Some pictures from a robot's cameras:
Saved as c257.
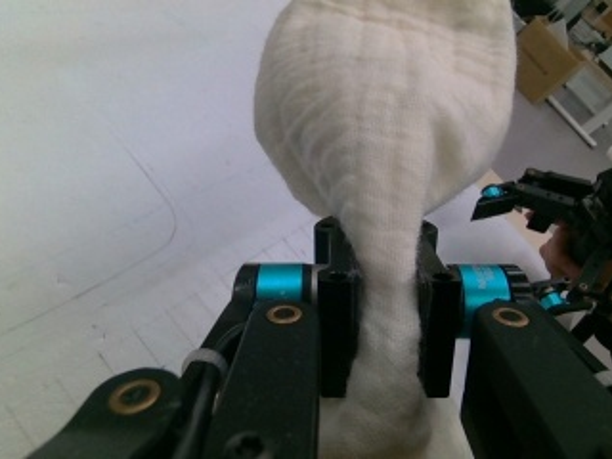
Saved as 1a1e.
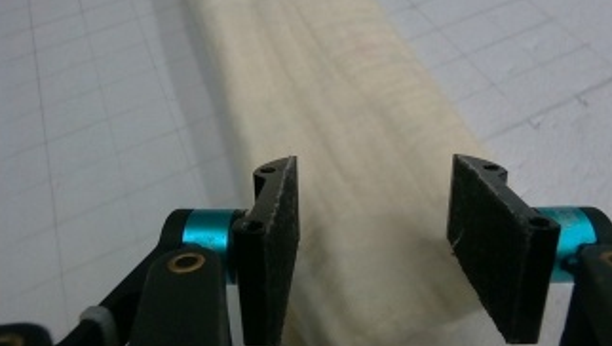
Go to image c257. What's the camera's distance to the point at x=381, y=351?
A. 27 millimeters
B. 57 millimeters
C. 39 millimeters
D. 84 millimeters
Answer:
D.
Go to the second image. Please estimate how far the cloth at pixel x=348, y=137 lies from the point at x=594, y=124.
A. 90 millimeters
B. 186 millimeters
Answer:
A.
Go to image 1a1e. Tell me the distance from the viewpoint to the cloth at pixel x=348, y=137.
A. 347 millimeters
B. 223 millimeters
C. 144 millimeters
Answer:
C.
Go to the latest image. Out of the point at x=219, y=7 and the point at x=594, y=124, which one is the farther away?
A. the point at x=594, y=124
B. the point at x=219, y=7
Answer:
B.
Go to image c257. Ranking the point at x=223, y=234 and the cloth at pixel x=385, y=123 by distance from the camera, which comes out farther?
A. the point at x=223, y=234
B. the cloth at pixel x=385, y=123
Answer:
A.
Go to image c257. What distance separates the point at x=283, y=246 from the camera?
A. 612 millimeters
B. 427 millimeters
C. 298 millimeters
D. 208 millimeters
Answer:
C.
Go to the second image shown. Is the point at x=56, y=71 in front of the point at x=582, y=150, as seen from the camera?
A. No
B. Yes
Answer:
A.
